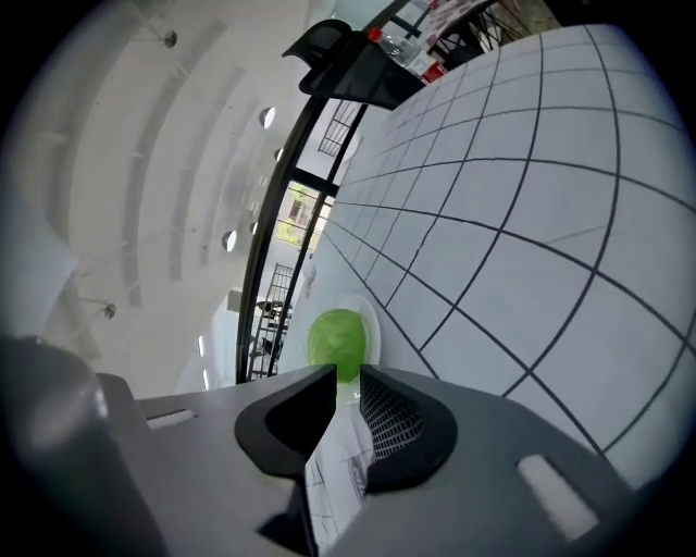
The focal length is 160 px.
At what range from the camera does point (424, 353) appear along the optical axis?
0.407 feet

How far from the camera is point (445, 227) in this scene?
136 mm

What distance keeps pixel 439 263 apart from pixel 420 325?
2.28 inches

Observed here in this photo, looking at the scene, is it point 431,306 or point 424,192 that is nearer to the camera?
point 431,306

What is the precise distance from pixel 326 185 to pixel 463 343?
0.760m

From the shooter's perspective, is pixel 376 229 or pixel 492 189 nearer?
pixel 492 189

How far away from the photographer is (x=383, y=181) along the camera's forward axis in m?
0.275

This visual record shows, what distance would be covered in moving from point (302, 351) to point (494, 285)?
479 mm

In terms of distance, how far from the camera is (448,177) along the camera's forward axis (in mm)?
140

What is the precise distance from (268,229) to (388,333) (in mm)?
676

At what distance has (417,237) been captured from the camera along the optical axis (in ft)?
0.551

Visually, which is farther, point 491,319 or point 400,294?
point 400,294

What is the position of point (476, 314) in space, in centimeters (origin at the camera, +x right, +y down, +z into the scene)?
(8.8, 2.3, 9.5)

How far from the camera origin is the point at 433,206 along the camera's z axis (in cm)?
15.4

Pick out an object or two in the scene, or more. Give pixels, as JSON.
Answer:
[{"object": "vegetable", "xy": [337, 339]}]

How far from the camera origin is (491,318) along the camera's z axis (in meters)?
0.086

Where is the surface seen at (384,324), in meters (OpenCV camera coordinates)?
(0.040, 0.050, 0.180)

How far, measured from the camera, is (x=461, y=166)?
12.6 cm
